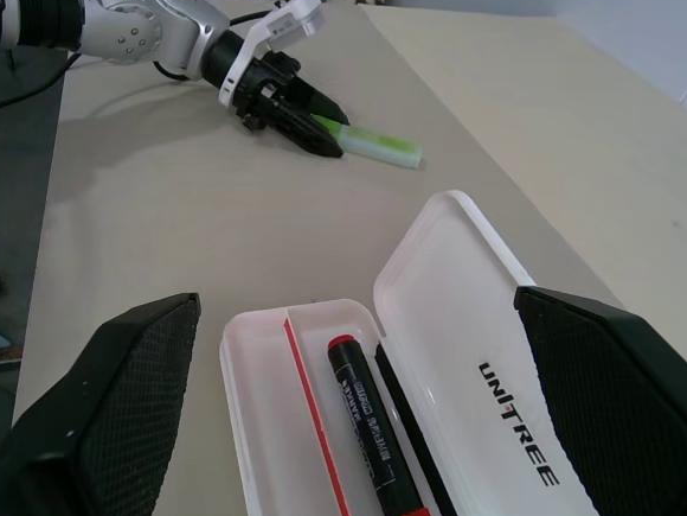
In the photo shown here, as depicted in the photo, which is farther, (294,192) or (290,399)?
(294,192)

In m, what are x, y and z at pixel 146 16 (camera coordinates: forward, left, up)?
(0.354, 0.152, 0.187)

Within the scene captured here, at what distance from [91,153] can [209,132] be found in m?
0.101

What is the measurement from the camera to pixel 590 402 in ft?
0.251

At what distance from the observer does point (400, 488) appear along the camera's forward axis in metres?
0.210

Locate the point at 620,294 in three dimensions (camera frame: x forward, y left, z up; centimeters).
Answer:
(39.5, -23.0, -3.1)

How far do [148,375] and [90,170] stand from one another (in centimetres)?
33.2

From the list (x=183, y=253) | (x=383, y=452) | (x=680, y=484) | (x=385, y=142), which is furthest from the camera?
(x=385, y=142)

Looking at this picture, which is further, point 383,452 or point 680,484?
point 383,452

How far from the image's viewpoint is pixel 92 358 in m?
0.066

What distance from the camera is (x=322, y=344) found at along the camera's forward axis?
10.80 inches

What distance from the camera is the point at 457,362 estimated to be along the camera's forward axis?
230 millimetres

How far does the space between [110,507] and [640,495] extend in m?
0.072

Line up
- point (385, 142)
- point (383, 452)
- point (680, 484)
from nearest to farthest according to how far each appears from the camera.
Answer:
point (680, 484)
point (383, 452)
point (385, 142)

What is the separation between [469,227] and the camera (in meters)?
0.224

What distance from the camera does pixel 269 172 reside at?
1.301ft

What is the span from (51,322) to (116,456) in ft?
0.778

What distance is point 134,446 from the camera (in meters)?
0.067

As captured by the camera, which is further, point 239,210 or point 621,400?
point 239,210

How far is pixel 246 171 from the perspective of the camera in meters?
0.392

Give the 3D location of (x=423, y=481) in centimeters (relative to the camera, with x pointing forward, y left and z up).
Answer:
(23.2, -4.0, -11.1)

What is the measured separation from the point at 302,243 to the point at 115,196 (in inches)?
5.61
